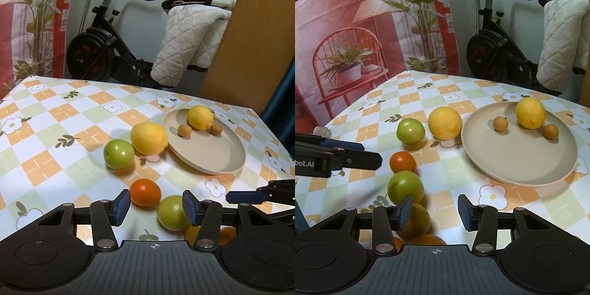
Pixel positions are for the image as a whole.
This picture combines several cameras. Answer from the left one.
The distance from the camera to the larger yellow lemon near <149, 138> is 263 mm.
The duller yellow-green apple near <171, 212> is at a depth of 187 mm.
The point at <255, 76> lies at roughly 561 mm from the camera.
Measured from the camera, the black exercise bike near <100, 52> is 1024 mm away.
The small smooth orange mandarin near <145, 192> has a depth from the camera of 208 mm.
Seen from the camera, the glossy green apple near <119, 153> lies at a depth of 236 mm.
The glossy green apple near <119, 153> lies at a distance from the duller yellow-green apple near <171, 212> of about 107 mm.
